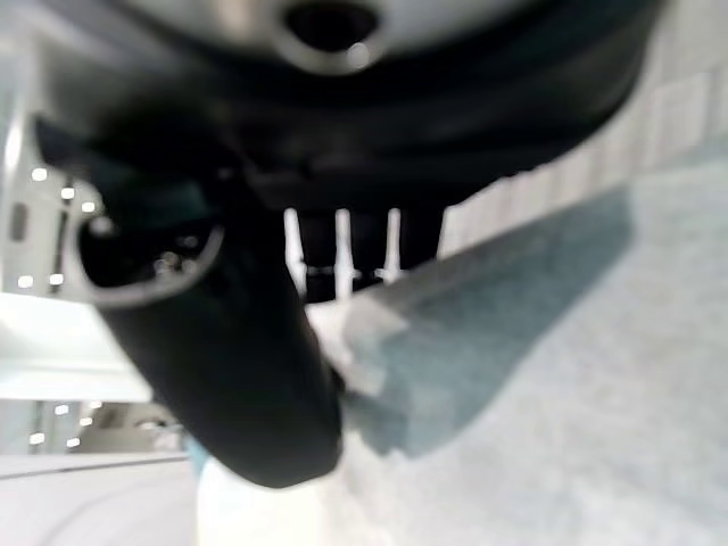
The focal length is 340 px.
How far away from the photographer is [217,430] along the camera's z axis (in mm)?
83

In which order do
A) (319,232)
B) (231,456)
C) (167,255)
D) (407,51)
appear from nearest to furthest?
(407,51) < (167,255) < (231,456) < (319,232)

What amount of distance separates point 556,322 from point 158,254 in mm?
81

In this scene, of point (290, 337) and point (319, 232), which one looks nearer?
point (290, 337)

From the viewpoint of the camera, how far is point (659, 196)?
0.219 feet

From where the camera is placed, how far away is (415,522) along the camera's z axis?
0.294ft

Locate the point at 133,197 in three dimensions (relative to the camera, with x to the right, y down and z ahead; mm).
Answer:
(-39, -15, 59)

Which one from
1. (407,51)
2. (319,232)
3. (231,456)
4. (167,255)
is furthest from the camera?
(319,232)

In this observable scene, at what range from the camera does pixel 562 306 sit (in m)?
0.07

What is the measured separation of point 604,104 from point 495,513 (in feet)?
0.28

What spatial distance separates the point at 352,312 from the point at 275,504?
0.10m

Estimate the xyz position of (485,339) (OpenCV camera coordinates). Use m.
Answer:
(0.028, 0.013, 0.081)

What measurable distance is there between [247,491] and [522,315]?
152 millimetres

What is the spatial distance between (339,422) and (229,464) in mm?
31

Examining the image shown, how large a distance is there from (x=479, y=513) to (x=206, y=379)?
0.07m

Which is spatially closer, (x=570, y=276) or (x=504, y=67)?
(x=504, y=67)

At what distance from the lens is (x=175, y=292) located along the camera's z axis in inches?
2.31

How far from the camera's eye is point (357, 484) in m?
0.10

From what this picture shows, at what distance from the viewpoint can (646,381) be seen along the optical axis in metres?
0.06

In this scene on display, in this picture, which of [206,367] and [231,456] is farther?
[231,456]

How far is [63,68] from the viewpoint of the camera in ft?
0.14

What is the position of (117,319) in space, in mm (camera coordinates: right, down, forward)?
(-43, 6, 60)

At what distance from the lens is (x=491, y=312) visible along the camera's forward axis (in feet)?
0.27
